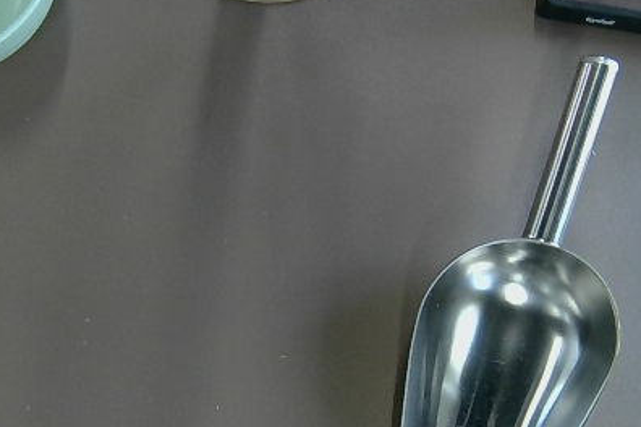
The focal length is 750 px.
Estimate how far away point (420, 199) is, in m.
0.407
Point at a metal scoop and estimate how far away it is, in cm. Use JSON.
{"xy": [515, 333], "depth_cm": 37.7}
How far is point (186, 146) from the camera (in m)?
0.408
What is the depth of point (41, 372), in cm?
39.3
